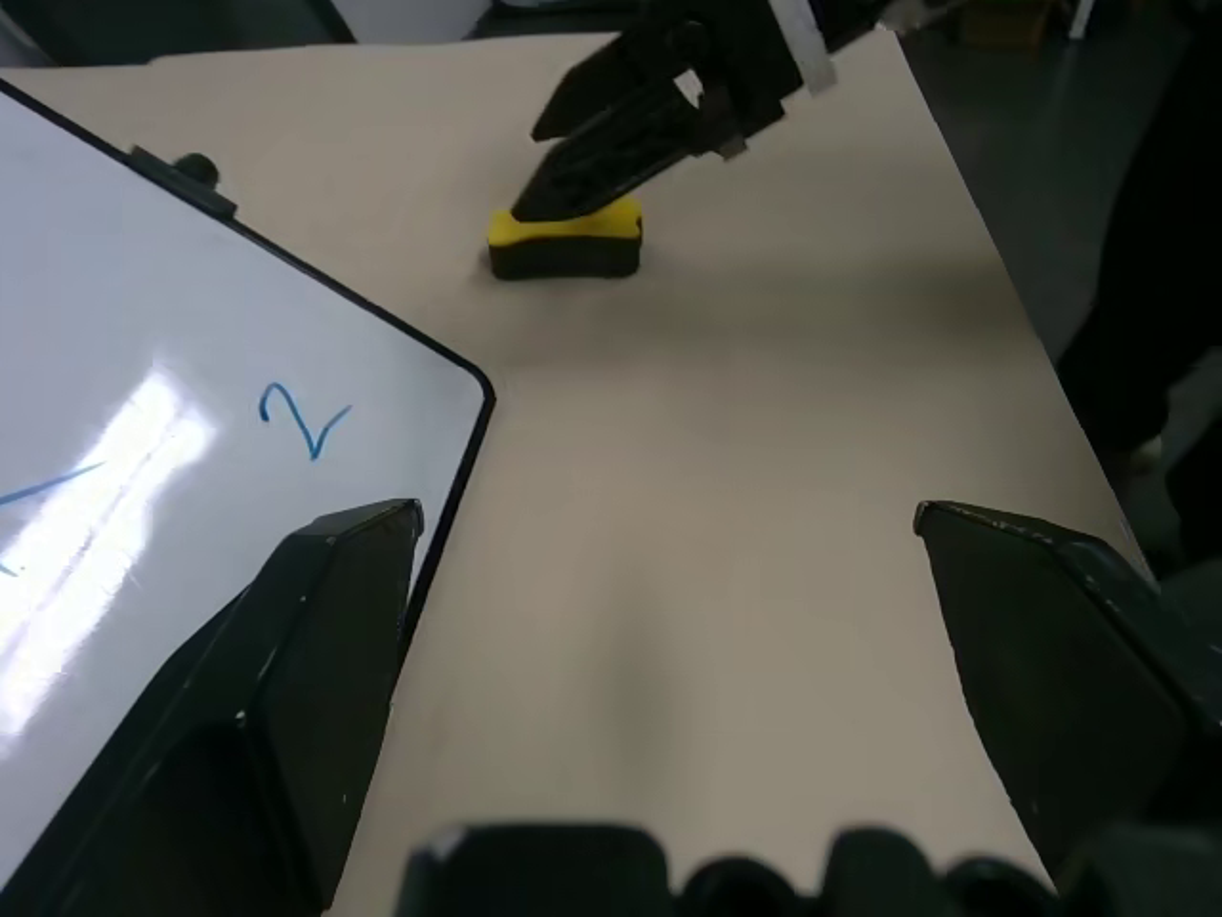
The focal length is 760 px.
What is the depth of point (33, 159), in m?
0.20
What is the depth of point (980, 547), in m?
0.09
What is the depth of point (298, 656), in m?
0.06
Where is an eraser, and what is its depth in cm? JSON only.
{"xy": [600, 243], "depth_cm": 32.5}
